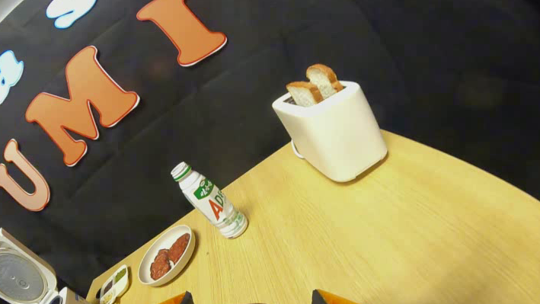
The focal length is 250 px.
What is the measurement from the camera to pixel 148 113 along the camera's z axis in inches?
26.35

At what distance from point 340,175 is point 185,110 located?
0.503 m

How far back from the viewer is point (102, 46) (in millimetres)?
567

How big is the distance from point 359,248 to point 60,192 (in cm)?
95.9

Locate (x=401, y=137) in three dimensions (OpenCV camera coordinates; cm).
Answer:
(27.8, -4.5, 47.0)

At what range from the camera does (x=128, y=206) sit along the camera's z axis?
0.729 m

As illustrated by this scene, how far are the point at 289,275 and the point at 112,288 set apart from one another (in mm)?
586

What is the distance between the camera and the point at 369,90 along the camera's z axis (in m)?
0.800

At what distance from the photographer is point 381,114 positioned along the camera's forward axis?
0.825m

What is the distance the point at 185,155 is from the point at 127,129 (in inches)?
8.30

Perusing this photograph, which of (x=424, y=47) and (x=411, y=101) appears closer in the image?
(x=424, y=47)

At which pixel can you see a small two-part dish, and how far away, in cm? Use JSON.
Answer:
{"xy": [114, 286], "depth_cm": 51.0}

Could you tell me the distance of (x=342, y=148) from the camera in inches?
15.62

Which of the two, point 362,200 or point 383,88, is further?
point 383,88

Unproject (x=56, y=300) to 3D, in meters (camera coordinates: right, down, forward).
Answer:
(-0.516, 0.382, 0.310)

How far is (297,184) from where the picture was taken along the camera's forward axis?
20.59 inches

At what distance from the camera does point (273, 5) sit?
0.657 m

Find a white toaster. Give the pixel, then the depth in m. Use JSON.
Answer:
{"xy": [336, 128], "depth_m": 0.381}

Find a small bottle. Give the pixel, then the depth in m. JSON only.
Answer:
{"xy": [212, 202], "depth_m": 0.442}

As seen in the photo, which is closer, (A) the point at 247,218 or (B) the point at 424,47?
(A) the point at 247,218
